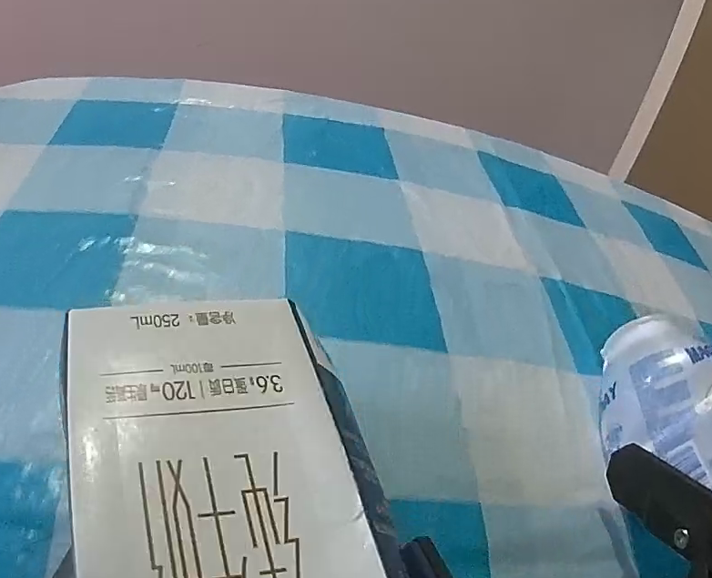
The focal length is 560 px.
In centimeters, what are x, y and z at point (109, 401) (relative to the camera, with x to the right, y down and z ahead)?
(-4.8, 2.1, 10.1)

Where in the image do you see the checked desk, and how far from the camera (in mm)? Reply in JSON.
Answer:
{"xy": [168, 197], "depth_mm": 218}

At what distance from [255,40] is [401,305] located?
3.871ft

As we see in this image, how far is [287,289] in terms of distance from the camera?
193 mm

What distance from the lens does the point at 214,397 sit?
0.359ft

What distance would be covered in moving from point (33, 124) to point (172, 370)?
0.689 ft

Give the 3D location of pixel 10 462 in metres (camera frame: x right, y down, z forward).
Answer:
(-0.088, 0.042, 0.118)

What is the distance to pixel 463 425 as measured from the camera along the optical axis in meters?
0.169

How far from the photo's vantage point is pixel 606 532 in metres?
0.153

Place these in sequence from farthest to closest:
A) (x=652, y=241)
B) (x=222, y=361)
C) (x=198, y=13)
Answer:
1. (x=198, y=13)
2. (x=652, y=241)
3. (x=222, y=361)

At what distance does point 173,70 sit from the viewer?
1.226 metres

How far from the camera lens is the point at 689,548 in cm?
11.3

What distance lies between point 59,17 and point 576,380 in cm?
136.1

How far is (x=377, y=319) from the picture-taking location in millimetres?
193

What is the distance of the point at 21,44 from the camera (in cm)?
111.6

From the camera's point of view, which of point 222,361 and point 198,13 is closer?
point 222,361

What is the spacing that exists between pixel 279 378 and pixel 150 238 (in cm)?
10.4

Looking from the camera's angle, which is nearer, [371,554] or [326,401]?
[371,554]
